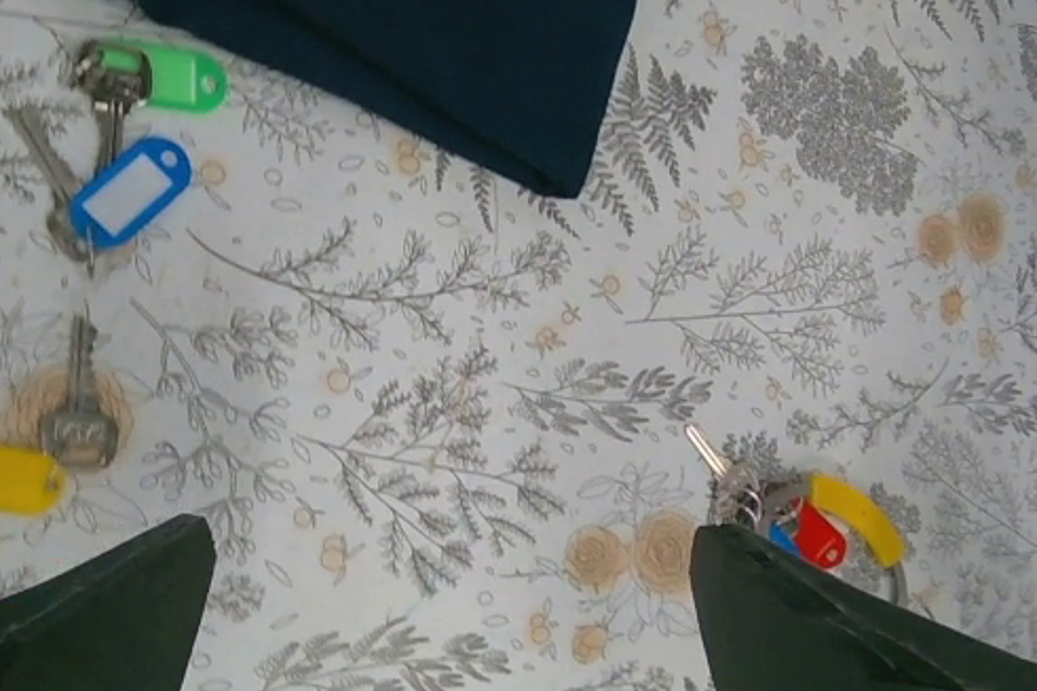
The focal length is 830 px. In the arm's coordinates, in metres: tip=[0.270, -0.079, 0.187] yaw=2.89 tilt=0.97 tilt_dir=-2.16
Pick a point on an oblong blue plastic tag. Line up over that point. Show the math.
Oblong blue plastic tag: pixel (136, 189)
Where the gripper would land: (250, 492)
Error right in the picture ≈ -0.042 m
Error up in the picture ≈ 0.108 m
Picture right, in the arm's axes = (cos(yaw), sin(yaw)) = (cos(2.89), sin(2.89)) = (-0.969, 0.249)
Picture up, in the arm's axes = (-sin(yaw), cos(yaw)) = (-0.249, -0.969)
Move = error right × picture right + error up × picture up = -0.042 × (-0.969, 0.249) + 0.108 × (-0.249, -0.969) = (0.014, -0.115) m
Goal = tip + move = (0.270, -0.079) + (0.014, -0.115) = (0.284, -0.194) m
Distance to move = √(0.014² + (-0.115)²) = 0.116 m
Lined up before the move (within 0.02 m)? 0.116 ≥ 0.02, so no
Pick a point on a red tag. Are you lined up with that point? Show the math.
Red tag: pixel (822, 544)
Where the gripper would land: (250, 492)
Error right in the picture ≈ 0.283 m
Error up in the picture ≈ -0.032 m
Picture right, in the arm's axes = (cos(yaw), sin(yaw)) = (cos(2.89), sin(2.89)) = (-0.969, 0.249)
Picture up, in the arm's axes = (-sin(yaw), cos(yaw)) = (-0.249, -0.969)
Move = error right × picture right + error up × picture up = 0.283 × (-0.969, 0.249) + (-0.032) × (-0.249, -0.969) = (-0.266, 0.101) m
Goal = tip + move = (0.270, -0.079) + (-0.266, 0.101) = (0.004, 0.022) m
Distance to move = √((-0.266)² + 0.101²) = 0.285 m
Lined up (within 0.02 m)? 0.285 ≥ 0.02, so no
